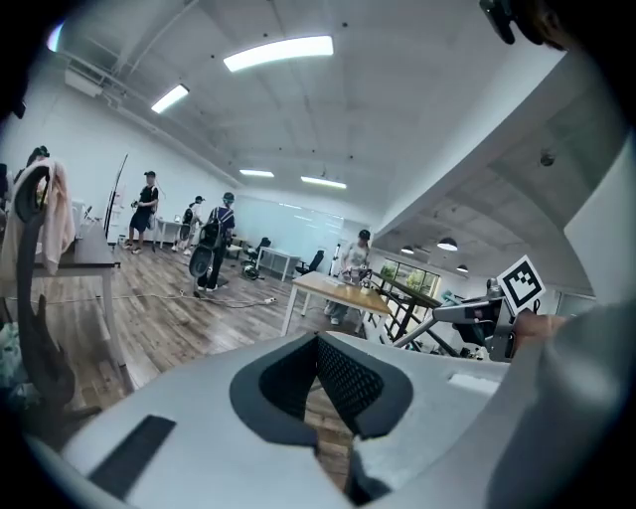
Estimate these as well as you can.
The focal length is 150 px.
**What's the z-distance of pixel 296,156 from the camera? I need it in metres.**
4.124 metres

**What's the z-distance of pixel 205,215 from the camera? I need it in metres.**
4.475 metres

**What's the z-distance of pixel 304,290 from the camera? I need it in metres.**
1.460 metres

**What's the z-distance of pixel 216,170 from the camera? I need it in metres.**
4.124 metres

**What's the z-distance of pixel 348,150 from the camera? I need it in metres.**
3.302 metres

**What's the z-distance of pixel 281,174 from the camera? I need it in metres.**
5.323 metres

